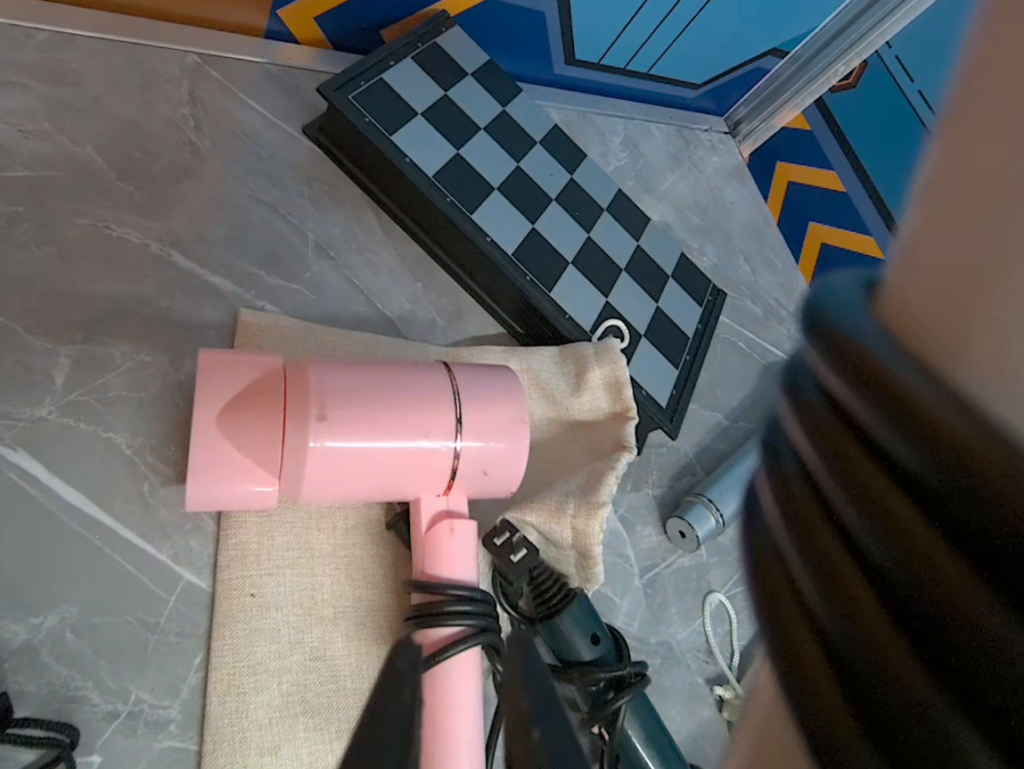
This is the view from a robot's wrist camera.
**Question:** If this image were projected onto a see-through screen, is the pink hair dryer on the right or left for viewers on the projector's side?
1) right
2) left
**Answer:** 2

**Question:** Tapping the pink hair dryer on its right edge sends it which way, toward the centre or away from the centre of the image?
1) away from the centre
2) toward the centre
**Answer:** 1

